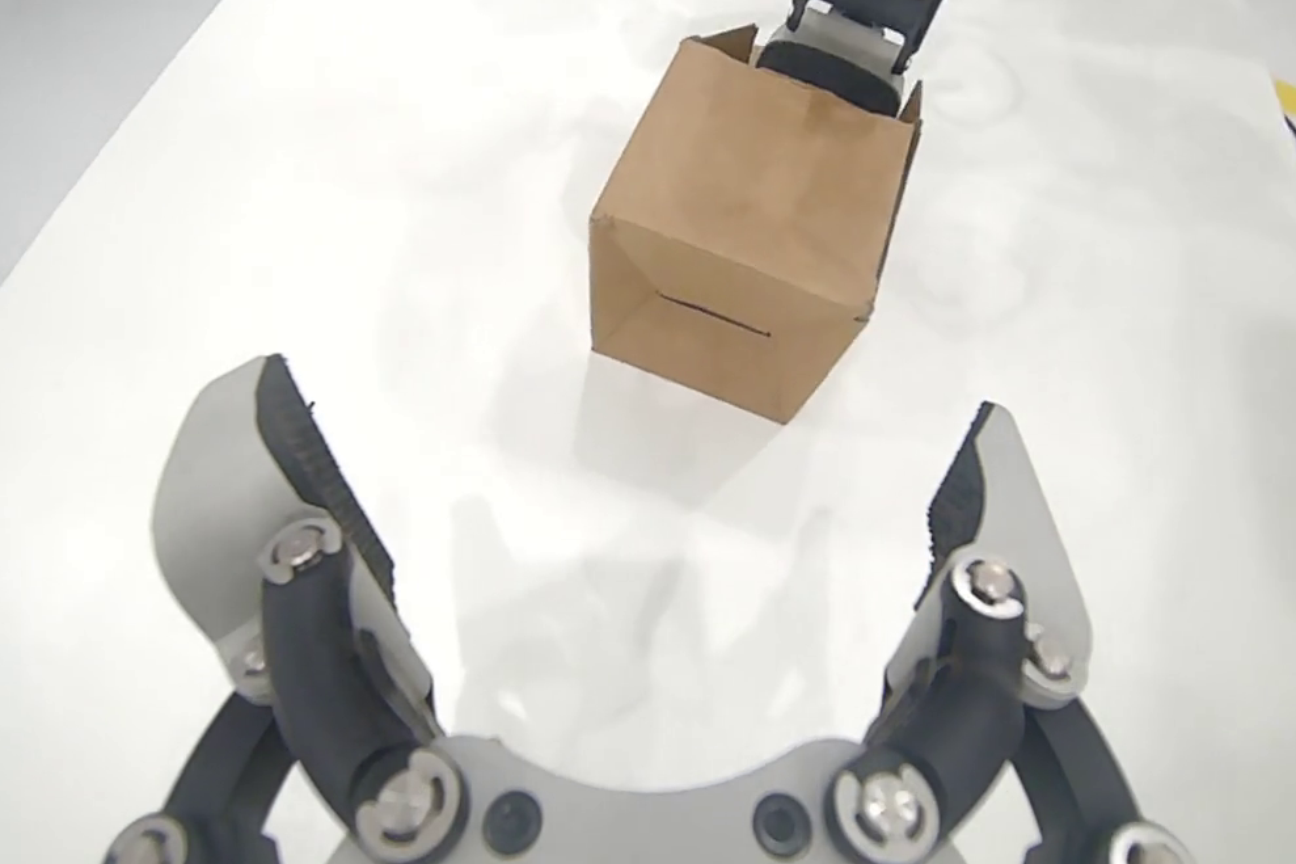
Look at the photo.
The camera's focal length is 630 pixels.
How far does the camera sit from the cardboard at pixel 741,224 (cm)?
17.8 centimeters from the camera.
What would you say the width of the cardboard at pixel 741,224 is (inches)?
3.2 inches, roughly.
